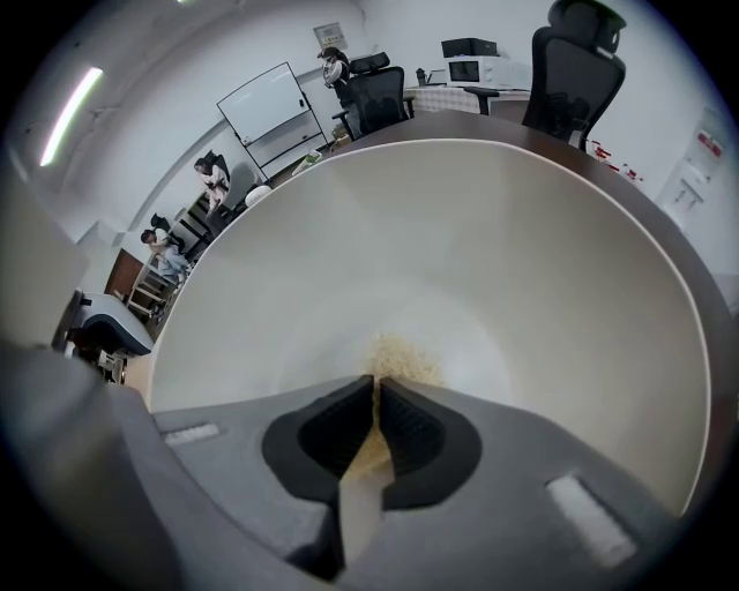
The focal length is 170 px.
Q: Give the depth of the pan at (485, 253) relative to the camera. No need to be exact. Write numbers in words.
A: eleven centimetres
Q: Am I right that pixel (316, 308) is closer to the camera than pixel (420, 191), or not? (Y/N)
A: N
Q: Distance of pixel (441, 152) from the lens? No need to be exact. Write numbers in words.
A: ten centimetres
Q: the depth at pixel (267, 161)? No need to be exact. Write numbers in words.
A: two hundred thirty-seven centimetres
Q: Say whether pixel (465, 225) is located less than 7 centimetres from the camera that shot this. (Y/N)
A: N
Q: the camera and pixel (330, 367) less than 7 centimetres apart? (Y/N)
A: N
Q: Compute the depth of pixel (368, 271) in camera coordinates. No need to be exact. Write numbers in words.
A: sixteen centimetres
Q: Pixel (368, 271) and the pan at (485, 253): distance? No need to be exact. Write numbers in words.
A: ten centimetres
